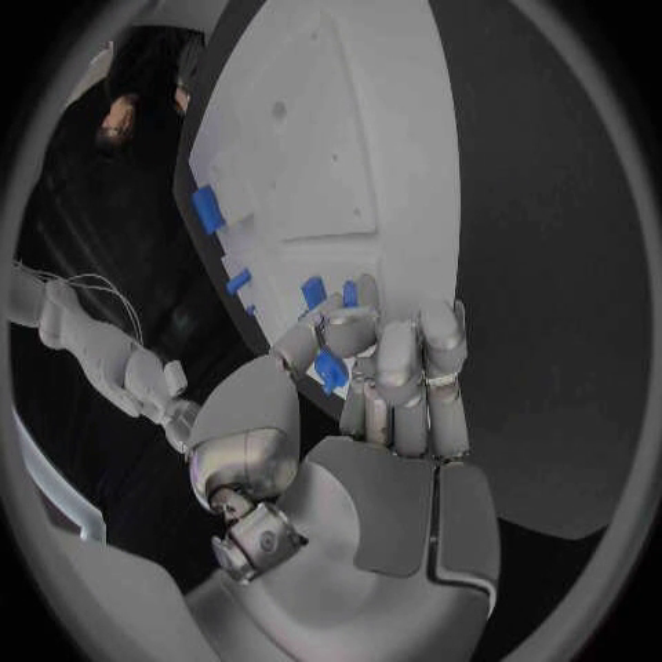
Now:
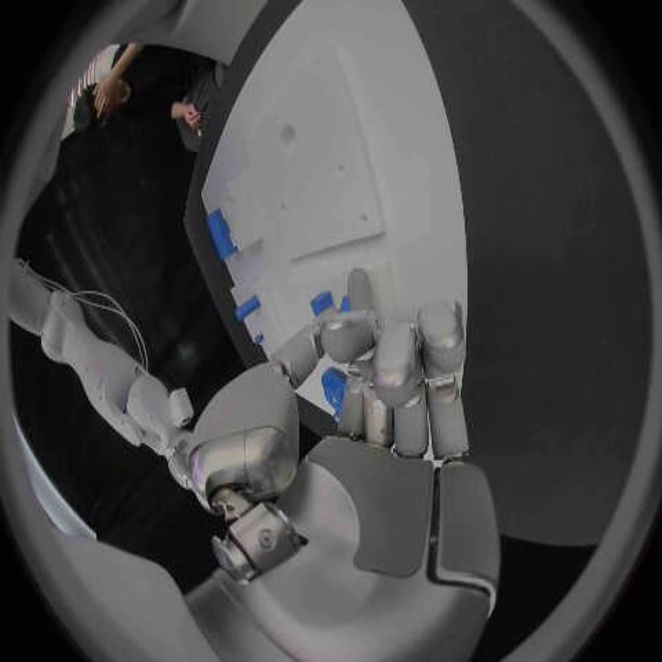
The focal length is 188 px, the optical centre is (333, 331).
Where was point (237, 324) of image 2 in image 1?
[231, 296]
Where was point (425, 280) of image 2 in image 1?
[417, 277]
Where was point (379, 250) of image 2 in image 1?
[373, 241]
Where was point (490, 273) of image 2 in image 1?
[483, 280]
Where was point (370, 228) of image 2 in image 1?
[363, 224]
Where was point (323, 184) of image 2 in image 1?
[316, 169]
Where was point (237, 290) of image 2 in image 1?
[229, 262]
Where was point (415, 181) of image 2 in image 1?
[414, 177]
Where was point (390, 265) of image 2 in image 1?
[383, 258]
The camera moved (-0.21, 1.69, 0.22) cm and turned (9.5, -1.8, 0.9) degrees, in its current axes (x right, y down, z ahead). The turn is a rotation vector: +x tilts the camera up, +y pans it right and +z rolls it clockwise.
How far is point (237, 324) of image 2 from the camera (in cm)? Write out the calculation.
Same point in image 1: (231, 296)
Lens distortion: too large to triangulate
Depth ~ 49.4 cm
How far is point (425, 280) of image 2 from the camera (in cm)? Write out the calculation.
Same point in image 1: (417, 277)
Lens distortion: too large to triangulate
Depth ~ 11.4 cm
